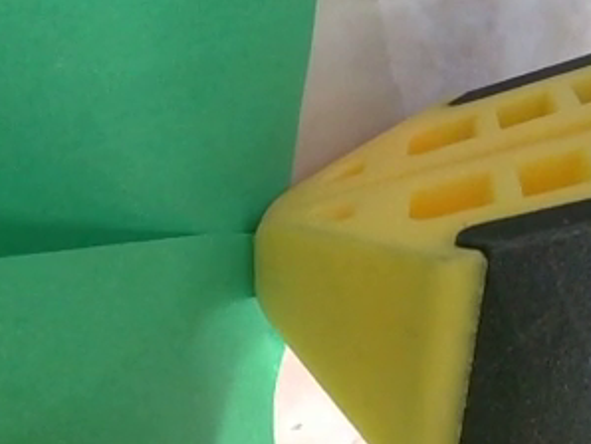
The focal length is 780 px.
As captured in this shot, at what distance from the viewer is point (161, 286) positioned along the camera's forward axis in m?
0.097

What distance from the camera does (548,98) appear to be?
10.5 centimetres

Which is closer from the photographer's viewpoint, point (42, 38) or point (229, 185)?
point (42, 38)

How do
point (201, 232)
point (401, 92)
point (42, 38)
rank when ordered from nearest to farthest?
point (42, 38) → point (201, 232) → point (401, 92)

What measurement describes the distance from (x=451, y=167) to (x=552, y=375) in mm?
31

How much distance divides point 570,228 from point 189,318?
5.2 cm

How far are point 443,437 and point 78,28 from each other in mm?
59

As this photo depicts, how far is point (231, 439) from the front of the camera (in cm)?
11.2

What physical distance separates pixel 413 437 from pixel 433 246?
0.067 feet

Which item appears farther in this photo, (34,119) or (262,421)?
(262,421)

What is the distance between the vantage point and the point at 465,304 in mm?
72

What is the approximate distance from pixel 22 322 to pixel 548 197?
0.185ft

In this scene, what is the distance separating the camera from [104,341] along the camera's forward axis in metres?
0.091

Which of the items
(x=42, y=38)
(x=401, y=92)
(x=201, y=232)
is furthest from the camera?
(x=401, y=92)

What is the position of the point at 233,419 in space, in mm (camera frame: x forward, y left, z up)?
(111, 9, -28)

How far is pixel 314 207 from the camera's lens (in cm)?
10.1

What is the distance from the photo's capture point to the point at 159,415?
9.9 cm

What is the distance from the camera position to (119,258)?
9.2cm

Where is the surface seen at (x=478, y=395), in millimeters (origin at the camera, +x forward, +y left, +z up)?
(75, -18, -17)

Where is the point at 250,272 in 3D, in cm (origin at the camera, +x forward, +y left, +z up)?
(11.0, 0.6, -0.7)

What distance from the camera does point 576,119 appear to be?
96 millimetres

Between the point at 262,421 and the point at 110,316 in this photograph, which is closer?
the point at 110,316
